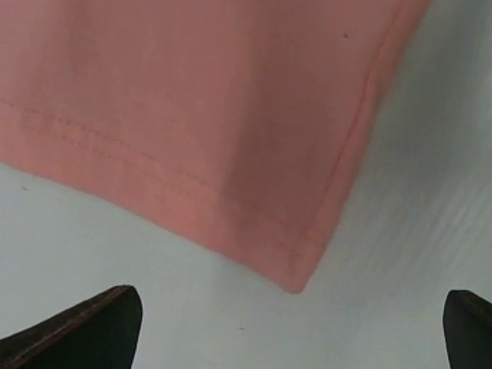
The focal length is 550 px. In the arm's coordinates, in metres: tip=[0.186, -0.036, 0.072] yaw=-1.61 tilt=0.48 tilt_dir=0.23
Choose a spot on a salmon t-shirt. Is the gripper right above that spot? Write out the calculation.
Salmon t-shirt: pixel (174, 54)
Where the gripper would land: (319, 221)
Gap right in the picture ~ -0.047 m
Gap up in the picture ~ 0.058 m
Picture right, in the arm's axes = (cos(yaw), sin(yaw)) = (cos(-1.61), sin(-1.61)) = (-0.039, -0.999)
Picture up, in the arm's axes = (-sin(yaw), cos(yaw)) = (0.999, -0.039)
Move = gap right * picture right + gap up * picture up = -0.047 * (-0.039, -0.999) + 0.058 * (0.999, -0.039) = (0.060, 0.045) m
Target = tip + move = (0.186, -0.036) + (0.060, 0.045) = (0.246, 0.009) m
Length of the move = sqrt(0.060**2 + 0.045**2) = 0.075 m
Lined up (within 0.02 m)? 0.075 >= 0.02, so no
